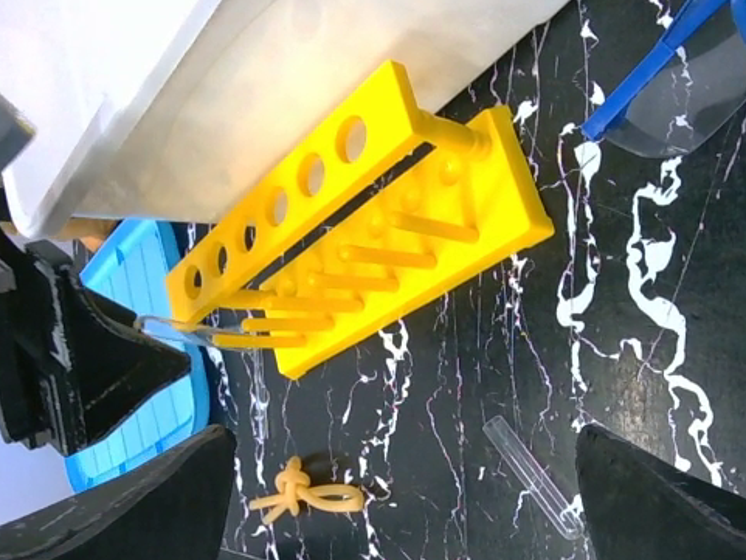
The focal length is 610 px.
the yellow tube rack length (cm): 24.2
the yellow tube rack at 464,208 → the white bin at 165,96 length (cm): 15.8
